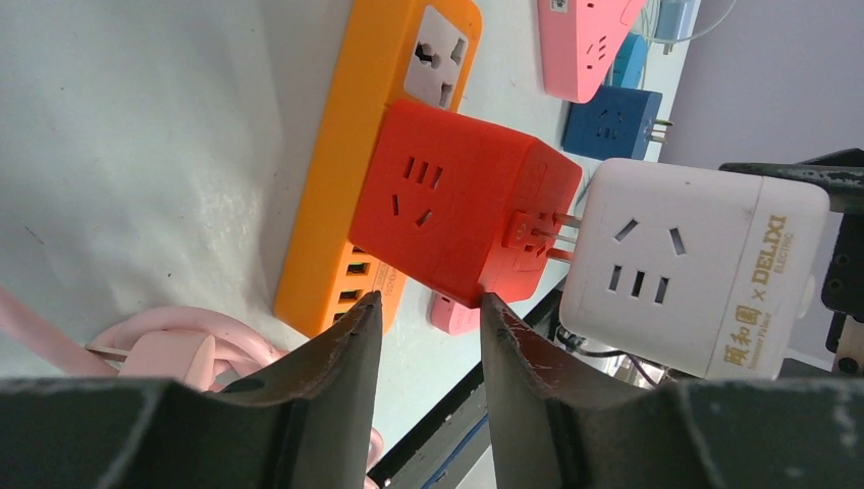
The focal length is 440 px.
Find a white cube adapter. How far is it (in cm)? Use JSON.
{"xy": [688, 290], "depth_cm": 11.9}
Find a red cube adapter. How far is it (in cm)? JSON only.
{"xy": [469, 185], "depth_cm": 14.2}
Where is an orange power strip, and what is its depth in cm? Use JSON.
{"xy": [412, 38], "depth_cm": 16.5}
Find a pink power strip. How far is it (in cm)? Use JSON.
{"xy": [586, 25], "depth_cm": 28.0}
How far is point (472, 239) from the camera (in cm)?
14.1
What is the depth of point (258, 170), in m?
0.17
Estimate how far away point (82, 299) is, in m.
0.13
